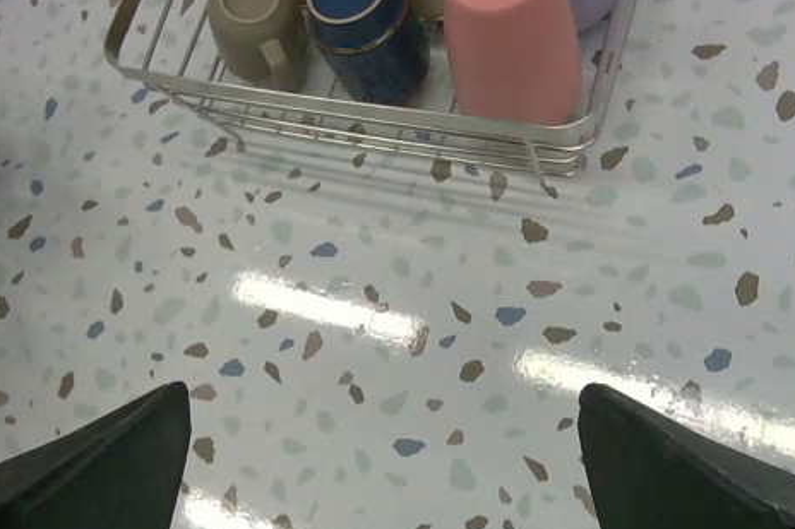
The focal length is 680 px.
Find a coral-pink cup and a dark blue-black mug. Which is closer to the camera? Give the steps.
Coral-pink cup: pixel (509, 29), depth ~ 33.2 cm
Dark blue-black mug: pixel (365, 26), depth ~ 38.3 cm
Depths: 33.2 < 38.3
Closer: coral-pink cup
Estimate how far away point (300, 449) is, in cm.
43.5
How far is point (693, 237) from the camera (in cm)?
40.2
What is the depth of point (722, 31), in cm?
42.9
